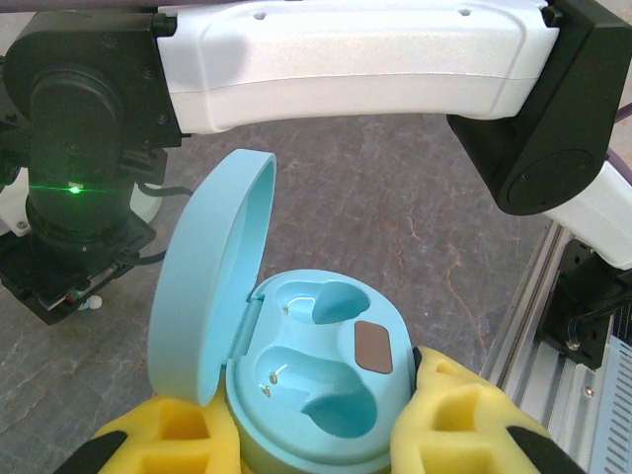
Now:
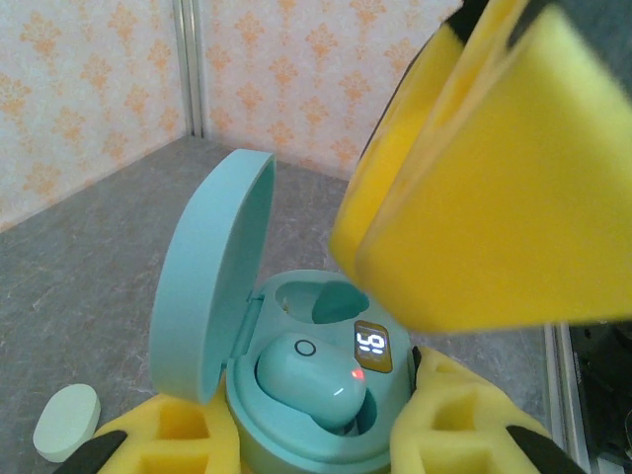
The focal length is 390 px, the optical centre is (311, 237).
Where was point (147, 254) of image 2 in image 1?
hidden
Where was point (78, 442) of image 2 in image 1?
[145, 214]
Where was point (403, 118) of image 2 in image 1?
out of view
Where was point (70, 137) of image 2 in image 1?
out of view
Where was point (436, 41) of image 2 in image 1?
out of view
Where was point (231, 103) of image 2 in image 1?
out of view
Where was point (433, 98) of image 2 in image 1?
out of view
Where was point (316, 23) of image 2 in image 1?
out of view
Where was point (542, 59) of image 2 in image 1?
out of view
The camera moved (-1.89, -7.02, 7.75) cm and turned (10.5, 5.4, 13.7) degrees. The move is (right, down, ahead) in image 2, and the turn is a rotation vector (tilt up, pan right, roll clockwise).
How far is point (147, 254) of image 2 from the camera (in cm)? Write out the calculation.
In image 1: hidden, so can't triangulate
Depth by eye ≈ 52.2 cm
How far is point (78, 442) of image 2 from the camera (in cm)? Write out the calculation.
In image 1: (145, 214)
Lens distortion: small
With the camera's turn undone = (145, 214) rotated by (-10.5, -5.4, -13.7) degrees = (105, 333)
Shift in y = 333 - 442 = -109 px
Pixels from centre = 333 - 237 = 96 px
Depth = (focal length · move down - pixels from centre · move ahead) / shift = (390 · (-7.02) - 96 · 7.75) / (-109) = (-2737.8 - 744) / (-109) = -3481.8 / (-109) = 31.9 cm
